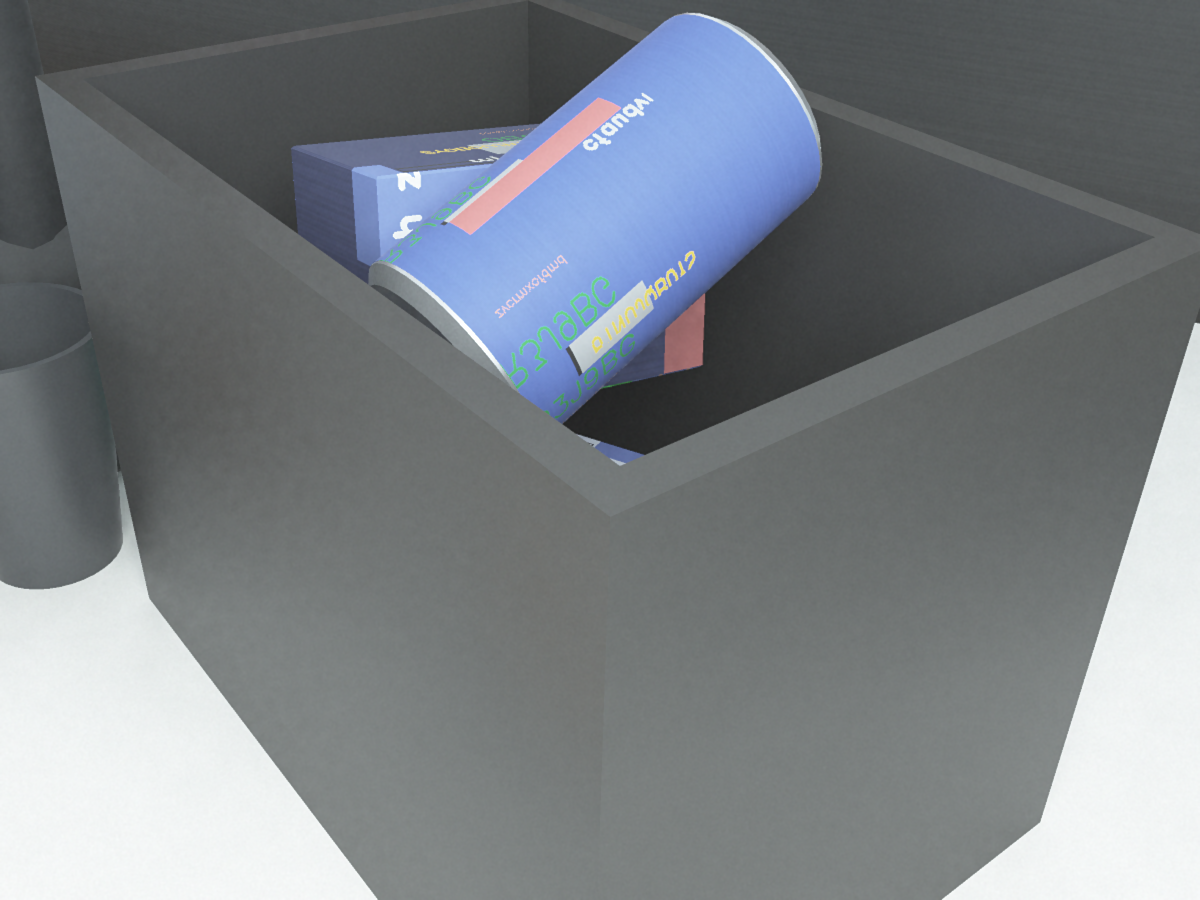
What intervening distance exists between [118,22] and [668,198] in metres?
0.961

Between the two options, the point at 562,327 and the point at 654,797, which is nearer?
the point at 654,797

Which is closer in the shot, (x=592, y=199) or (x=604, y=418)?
(x=592, y=199)

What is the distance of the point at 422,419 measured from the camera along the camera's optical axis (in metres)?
0.275

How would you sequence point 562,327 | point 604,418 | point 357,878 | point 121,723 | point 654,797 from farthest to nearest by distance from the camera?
point 604,418 → point 121,723 → point 357,878 → point 562,327 → point 654,797

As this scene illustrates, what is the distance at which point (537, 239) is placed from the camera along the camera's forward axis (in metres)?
0.329

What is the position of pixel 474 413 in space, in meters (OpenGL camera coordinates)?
(-0.025, 0.007, -0.255)

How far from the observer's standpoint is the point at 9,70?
0.523m

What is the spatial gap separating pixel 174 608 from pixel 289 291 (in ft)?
0.802

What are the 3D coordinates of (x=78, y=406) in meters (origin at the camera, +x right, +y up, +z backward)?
(-0.204, 0.017, -0.508)

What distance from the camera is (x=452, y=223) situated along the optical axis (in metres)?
0.335

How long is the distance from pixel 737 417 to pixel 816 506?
0.092 feet

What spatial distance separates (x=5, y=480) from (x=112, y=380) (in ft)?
0.248

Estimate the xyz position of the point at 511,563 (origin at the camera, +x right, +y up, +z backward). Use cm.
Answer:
(-1.8, -2.3, -26.4)

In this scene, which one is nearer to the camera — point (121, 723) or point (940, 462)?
point (940, 462)

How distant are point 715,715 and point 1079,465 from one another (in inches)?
5.06

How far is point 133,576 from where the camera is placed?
555mm

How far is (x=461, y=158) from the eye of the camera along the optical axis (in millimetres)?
392

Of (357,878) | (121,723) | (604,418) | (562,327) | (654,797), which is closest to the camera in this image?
(654,797)

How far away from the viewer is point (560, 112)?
1.168 feet

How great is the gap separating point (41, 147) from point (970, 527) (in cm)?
42.3

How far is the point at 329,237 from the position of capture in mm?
400

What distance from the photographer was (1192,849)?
1.461ft
